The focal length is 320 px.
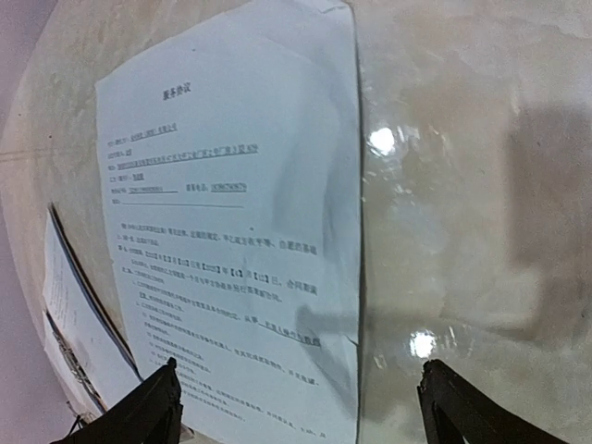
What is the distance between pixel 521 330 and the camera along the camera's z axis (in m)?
0.096

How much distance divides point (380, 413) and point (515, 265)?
0.096 metres

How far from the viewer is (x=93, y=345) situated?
1.009ft

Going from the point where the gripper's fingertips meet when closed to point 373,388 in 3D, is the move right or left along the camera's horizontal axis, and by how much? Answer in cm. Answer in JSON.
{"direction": "right", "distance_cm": 3.5}

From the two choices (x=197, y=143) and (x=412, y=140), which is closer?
(x=412, y=140)

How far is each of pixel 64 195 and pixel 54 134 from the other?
7.2 cm

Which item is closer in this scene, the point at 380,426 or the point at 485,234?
the point at 485,234

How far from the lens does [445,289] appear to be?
4.31 inches

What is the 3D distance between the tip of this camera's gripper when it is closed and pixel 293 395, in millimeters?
79

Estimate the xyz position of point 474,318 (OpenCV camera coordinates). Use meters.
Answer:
(0.069, 0.038, 0.105)

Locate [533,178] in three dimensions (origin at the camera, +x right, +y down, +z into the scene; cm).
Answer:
(8.1, -1.4, 8.7)

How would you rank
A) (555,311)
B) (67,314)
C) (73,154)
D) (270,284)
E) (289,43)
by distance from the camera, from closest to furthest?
(555,311), (289,43), (270,284), (73,154), (67,314)

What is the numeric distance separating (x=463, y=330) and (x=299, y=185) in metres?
0.090

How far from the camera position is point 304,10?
0.113 metres

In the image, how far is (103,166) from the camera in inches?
8.37

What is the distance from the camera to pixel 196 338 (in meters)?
0.189

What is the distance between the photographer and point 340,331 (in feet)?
0.443

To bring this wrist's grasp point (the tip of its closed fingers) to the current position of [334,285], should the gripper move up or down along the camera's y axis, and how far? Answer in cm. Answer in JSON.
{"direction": "up", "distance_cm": 2.5}

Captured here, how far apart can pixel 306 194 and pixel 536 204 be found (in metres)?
0.090

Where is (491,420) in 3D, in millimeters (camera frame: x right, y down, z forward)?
(46, 47, 54)

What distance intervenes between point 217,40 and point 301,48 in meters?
0.050

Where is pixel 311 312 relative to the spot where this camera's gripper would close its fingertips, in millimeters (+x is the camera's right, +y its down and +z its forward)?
(5, -11, 47)

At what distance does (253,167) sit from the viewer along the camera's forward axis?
5.53 inches

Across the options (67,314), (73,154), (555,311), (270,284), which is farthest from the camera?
(67,314)

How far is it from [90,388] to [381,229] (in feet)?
1.735

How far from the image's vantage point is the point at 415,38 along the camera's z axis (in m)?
0.096
